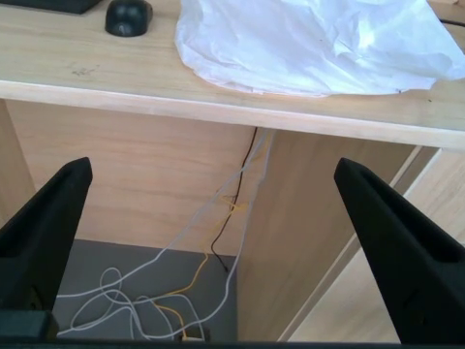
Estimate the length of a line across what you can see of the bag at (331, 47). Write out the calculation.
Real size ~ 23.4 cm
Opposite edges: (177, 47), (458, 47)
Size in pixels = 458 - 177 = 281 px
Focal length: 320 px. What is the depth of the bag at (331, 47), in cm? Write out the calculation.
Depth = focal length * real size / size in pixels = 320 * 23.4 / 281 = 26.6 cm
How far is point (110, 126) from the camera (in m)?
0.867
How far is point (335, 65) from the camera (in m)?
0.270
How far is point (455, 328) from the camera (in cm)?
7.1
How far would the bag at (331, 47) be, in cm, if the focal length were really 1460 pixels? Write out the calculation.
Depth = focal length * real size / size in pixels = 1460 * 23.4 / 281 = 121.6 cm
